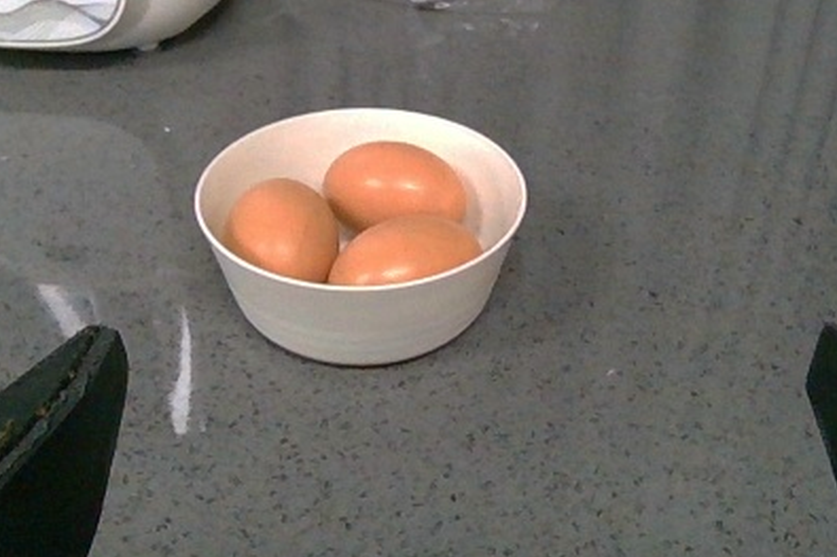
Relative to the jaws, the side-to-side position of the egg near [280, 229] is 0.04 metres left.
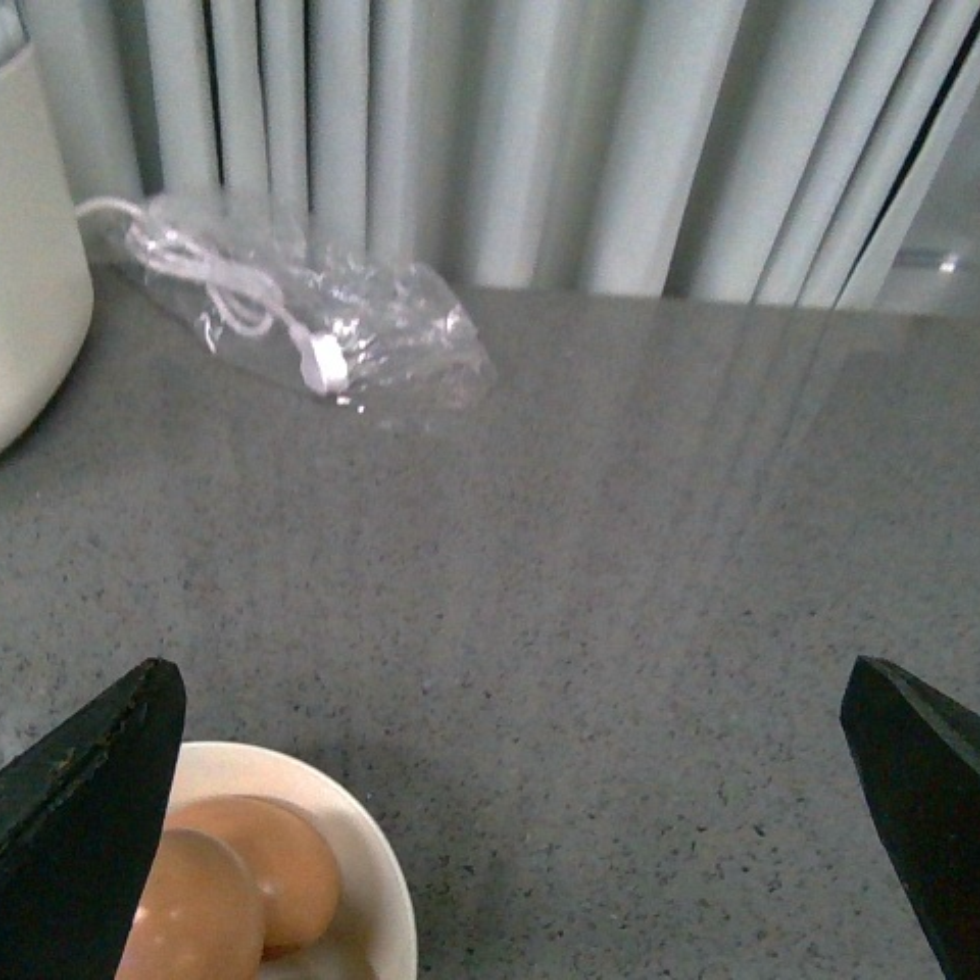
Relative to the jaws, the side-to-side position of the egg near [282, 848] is 0.05 metres left.
